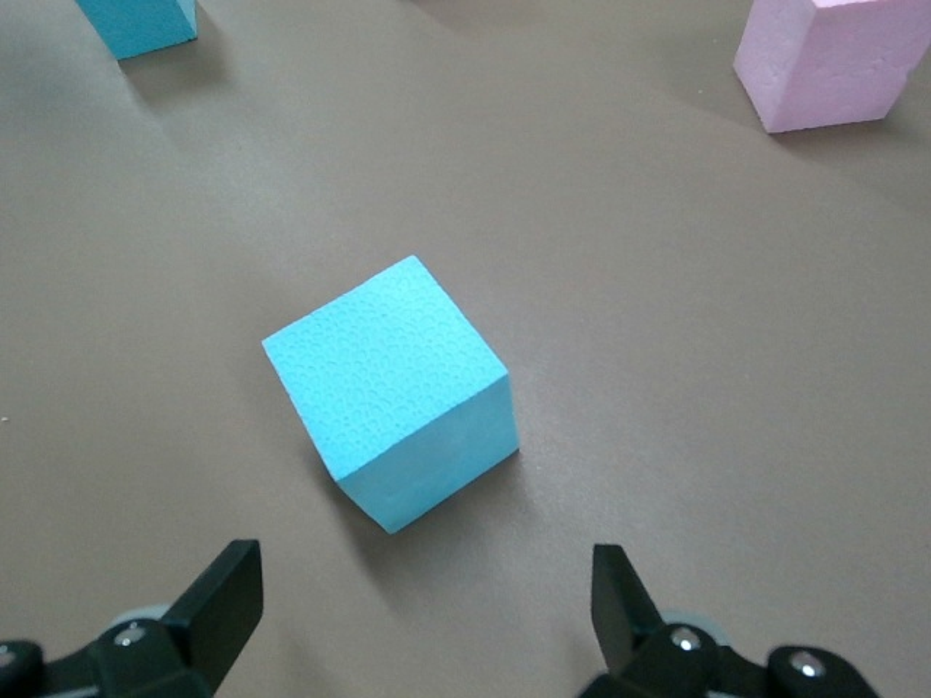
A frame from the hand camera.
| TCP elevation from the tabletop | 0.041 m |
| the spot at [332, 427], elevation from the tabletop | 0.062 m |
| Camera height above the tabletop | 0.210 m |
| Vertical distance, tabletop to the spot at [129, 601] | 0.000 m |
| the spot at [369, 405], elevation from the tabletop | 0.062 m |
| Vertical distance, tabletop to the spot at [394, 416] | 0.062 m |
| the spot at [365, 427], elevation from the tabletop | 0.062 m |
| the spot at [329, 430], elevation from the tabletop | 0.063 m |
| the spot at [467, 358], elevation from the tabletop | 0.062 m |
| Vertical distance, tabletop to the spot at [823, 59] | 0.039 m |
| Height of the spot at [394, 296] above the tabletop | 0.062 m |
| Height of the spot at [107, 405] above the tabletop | 0.000 m |
